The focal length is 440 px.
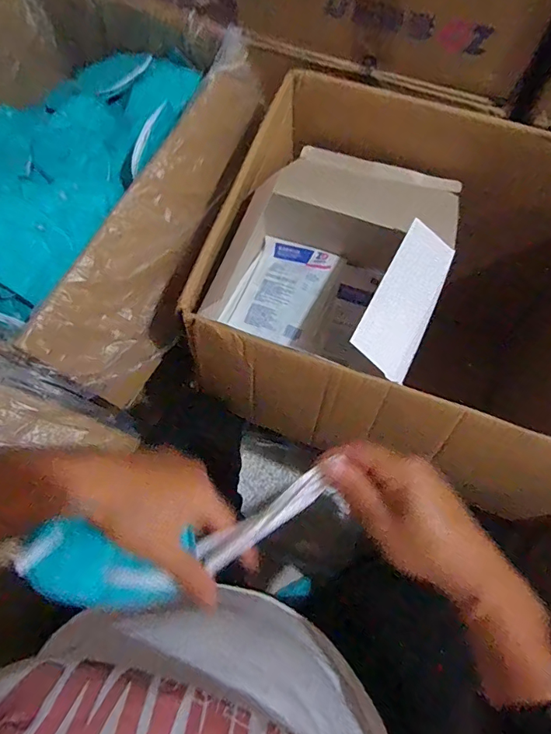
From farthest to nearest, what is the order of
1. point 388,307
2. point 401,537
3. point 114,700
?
point 388,307
point 401,537
point 114,700

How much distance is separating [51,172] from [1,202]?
0.341 ft

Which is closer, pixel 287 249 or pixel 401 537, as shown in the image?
pixel 401 537

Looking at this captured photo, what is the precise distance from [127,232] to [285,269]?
0.753 feet

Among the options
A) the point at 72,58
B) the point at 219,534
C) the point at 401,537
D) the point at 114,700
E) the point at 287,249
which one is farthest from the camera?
the point at 72,58

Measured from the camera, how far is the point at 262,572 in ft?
3.154

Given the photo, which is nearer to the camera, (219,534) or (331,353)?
(219,534)

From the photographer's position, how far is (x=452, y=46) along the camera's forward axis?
1.900 ft

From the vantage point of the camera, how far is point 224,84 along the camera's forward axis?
66.1 centimetres

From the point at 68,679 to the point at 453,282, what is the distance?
2.484 ft

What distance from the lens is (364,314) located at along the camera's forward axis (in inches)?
19.94

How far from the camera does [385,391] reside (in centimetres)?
50.2

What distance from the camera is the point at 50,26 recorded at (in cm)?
79.0

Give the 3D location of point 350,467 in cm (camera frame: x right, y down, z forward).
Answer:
(5.0, 6.7, 29.3)

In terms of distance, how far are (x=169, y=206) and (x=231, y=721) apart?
58.9 cm

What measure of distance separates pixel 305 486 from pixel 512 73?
0.600 meters

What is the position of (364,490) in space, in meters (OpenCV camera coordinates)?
(0.059, 0.081, 0.289)

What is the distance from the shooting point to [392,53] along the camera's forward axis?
0.614 meters

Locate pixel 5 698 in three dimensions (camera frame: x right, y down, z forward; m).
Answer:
(-0.136, 0.167, 0.220)

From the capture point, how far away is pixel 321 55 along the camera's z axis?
64.3 cm

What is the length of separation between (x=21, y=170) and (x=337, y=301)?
1.582ft

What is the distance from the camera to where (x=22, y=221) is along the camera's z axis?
57.3 centimetres

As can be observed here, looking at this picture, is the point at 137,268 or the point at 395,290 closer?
the point at 395,290
